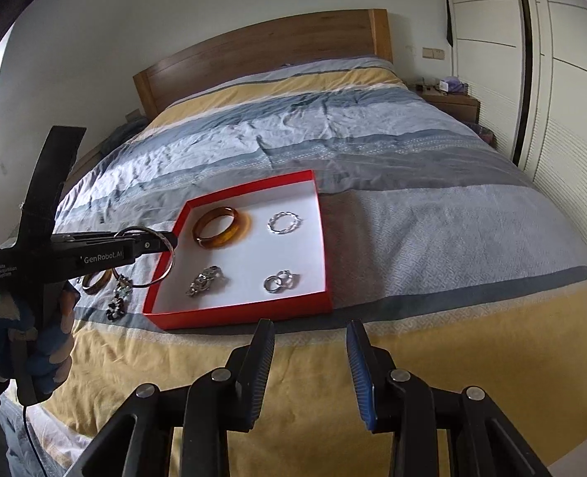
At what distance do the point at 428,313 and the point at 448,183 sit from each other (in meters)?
0.240

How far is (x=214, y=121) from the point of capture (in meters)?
0.977

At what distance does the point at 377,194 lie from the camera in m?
0.342

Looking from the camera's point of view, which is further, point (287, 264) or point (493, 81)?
point (493, 81)

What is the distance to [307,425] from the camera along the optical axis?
6.24 inches

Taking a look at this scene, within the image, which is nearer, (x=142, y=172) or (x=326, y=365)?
(x=326, y=365)

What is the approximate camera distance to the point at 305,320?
230 mm

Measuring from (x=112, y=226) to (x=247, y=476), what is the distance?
56.6cm

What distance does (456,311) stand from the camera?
19.4 centimetres

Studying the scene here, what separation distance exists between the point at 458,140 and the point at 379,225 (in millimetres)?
374

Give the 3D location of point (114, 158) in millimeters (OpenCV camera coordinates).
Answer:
(-1031, -480, 1151)

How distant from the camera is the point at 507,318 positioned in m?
0.171

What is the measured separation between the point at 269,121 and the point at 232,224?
56.2 centimetres

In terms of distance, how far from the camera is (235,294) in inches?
10.84

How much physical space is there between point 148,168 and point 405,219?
2.674 feet

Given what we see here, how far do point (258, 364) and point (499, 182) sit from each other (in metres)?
0.454

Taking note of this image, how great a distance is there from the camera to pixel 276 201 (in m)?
0.377

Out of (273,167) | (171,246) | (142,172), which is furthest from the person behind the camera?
(142,172)

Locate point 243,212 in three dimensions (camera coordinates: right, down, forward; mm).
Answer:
(-75, -40, 381)

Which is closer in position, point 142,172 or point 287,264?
point 287,264

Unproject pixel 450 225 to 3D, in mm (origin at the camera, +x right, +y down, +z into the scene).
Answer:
(193, -21, 275)

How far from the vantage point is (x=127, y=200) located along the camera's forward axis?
58.6 cm

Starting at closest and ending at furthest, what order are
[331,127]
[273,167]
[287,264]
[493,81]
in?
[287,264] → [273,167] → [331,127] → [493,81]
